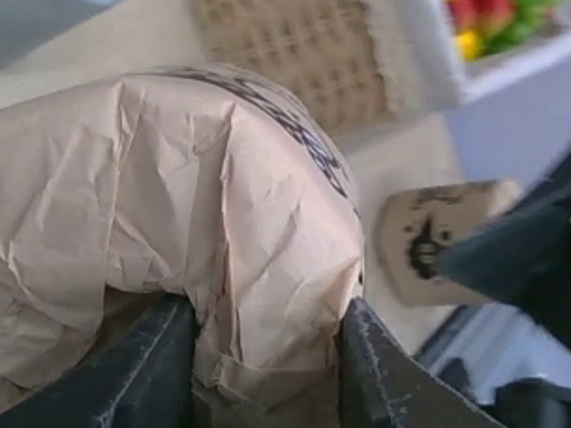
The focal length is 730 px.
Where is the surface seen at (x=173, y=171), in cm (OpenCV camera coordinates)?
(-2.0, -0.8, 13.1)

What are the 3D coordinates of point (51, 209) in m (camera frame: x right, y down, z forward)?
(-0.042, -0.001, 0.132)

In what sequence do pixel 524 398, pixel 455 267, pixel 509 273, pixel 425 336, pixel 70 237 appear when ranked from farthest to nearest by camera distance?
pixel 425 336 → pixel 524 398 → pixel 509 273 → pixel 455 267 → pixel 70 237

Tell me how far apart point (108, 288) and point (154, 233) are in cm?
1.8

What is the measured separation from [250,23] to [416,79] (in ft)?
0.427

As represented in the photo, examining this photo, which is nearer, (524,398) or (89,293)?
(89,293)

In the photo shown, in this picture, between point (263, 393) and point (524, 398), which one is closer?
point (263, 393)

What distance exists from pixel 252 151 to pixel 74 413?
0.061m

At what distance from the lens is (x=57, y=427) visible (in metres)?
0.080

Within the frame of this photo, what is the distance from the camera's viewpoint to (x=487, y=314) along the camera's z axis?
78.7 centimetres

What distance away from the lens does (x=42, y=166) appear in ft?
0.439

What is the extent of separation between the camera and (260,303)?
130 mm

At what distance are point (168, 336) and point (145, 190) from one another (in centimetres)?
3.1

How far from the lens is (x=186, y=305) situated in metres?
0.129

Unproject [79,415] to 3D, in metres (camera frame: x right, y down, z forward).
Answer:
(-0.023, 0.022, 0.083)

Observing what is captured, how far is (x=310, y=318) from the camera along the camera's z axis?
134 mm

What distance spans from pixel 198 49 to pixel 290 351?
426mm

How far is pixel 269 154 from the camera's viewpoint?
0.133 m

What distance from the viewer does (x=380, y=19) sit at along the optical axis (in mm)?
448

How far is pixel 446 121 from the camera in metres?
0.868

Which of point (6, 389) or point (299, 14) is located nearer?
point (6, 389)

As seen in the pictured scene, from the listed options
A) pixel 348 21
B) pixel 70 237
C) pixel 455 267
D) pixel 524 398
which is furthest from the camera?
pixel 524 398

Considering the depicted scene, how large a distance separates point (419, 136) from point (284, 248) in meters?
0.660
